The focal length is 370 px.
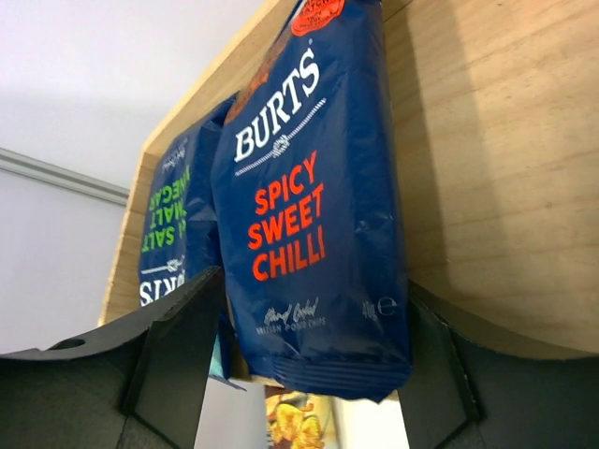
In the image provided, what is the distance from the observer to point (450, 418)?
77mm

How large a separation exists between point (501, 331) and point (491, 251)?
5.1 cm

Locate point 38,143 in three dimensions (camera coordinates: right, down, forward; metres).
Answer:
(-0.433, -0.139, 0.593)

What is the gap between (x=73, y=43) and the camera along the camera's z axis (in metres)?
0.41

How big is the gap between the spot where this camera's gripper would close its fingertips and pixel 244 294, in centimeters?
3.6

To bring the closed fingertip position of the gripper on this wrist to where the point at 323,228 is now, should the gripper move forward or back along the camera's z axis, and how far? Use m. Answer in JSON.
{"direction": "back", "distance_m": 0.021}

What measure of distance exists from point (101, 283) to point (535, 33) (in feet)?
2.44

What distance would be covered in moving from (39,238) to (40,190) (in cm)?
9.1

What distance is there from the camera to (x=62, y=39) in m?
0.41

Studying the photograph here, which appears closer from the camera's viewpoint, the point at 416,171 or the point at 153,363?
the point at 153,363

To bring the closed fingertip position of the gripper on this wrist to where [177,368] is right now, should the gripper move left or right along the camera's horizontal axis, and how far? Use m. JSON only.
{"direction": "left", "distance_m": 0.032}

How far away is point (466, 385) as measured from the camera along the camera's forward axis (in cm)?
7.0

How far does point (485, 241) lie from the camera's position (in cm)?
12.9

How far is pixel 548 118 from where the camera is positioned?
0.12 meters

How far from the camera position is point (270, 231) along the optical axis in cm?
16.0

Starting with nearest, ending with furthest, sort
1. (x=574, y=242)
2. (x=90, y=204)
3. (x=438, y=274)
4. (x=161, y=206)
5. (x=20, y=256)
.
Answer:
(x=574, y=242), (x=438, y=274), (x=161, y=206), (x=20, y=256), (x=90, y=204)

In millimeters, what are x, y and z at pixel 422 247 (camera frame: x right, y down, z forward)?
(48, 8, 147)

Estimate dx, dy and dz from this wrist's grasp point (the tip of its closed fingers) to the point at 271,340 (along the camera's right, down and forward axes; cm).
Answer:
(-1.1, 2.8, 0.5)

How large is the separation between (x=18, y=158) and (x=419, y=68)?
70.9 centimetres

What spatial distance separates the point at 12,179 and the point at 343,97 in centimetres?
72.7

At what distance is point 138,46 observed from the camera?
41.1 cm

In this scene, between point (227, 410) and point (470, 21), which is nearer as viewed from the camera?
point (470, 21)

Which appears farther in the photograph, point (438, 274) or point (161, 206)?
point (161, 206)

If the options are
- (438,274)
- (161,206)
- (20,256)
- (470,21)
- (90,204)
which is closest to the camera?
(438,274)

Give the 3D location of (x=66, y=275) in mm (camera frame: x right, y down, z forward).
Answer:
(-424, 84, 651)

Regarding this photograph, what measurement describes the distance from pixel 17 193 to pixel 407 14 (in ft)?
2.33

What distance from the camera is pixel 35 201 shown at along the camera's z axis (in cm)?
64.7
